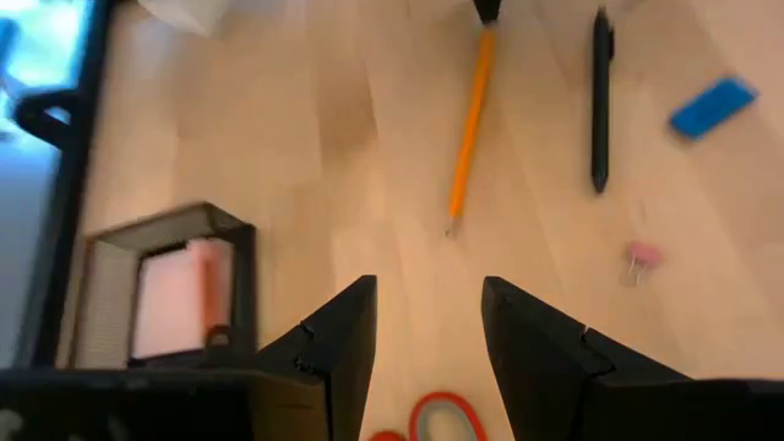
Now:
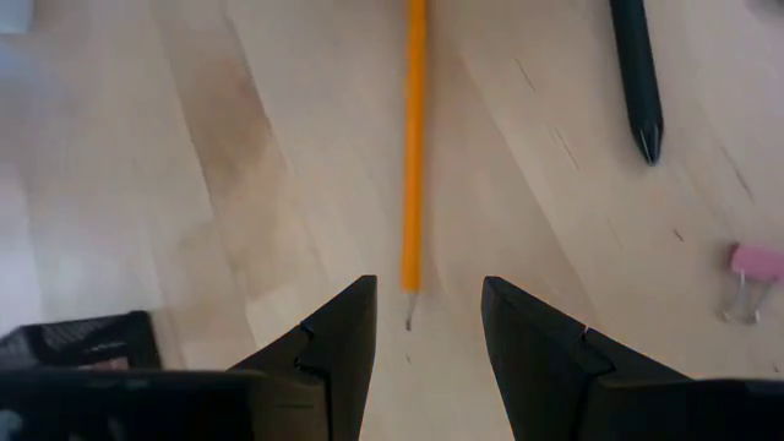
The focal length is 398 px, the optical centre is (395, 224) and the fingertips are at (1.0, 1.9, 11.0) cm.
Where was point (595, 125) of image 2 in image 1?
[572, 170]
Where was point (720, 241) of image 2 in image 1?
[627, 241]
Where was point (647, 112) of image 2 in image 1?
[600, 167]
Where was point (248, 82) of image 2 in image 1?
[368, 102]
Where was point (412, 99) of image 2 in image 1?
[470, 128]
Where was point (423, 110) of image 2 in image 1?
[475, 134]
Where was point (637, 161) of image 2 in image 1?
[591, 193]
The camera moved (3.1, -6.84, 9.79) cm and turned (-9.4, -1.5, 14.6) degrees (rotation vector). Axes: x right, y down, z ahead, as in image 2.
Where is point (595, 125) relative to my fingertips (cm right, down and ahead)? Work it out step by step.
Match in image 1: (572, 170)
Lens distortion: small
With the camera's turn undone = (572, 170) rotated by (9.4, 1.5, -14.6) degrees = (564, 53)
Shift in y = 53 − 125 = -72 px
Pixels from centre = 53 − 224 = -171 px
Depth = (focal length × move down − pixels from centre × move ahead) ÷ shift = (398 × (-6.84) − (-171) × 9.79) ÷ (-72) = (-2722.32 − (-1674.09)) ÷ (-72) = -1048.23 ÷ (-72) = 14.6 cm
Right of the camera = (x − centre x) × depth ÷ focal length = (595 − 395) × 14.6 ÷ 398 = 7.3 cm
Down from the camera = (y − centre y) × depth ÷ focal length = (125 − 224) × 14.6 ÷ 398 = -3.6 cm
From the fingertips = (right, down, depth) − fingertips = (7.3, -3.6, 14.6) − (1.0, 1.9, 11.0) = (6.3, -5.5, 3.6) cm
If I closed now, would that point be between the fingertips? no
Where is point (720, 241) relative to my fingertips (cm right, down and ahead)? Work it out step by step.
Match in image 1: (627, 241)
Lens distortion: small
With the camera's turn undone = (627, 241) rotated by (9.4, 1.5, -14.6) degrees = (634, 113)
Shift in y = 113 − 241 = -128 px
Pixels from centre = 113 − 224 = -111 px
Depth = (focal length × move down − pixels from centre × move ahead) ÷ shift = (398 × (-6.84) − (-111) × 9.79) ÷ (-128) = (-2722.32 − (-1086.69)) ÷ (-128) = -1635.63 ÷ (-128) = 12.8 cm
Right of the camera = (x − centre x) × depth ÷ focal length = (720 − 395) × 12.8 ÷ 398 = 10.5 cm
Down from the camera = (y − centre y) × depth ÷ focal length = (241 − 224) × 12.8 ÷ 398 = 0.5 cm
From the fingertips = (right, down, depth) − fingertips = (10.5, 0.5, 12.8) − (1.0, 1.9, 11.0) = (9.5, -1.4, 1.8) cm
If I closed now, would that point be between the fingertips? no
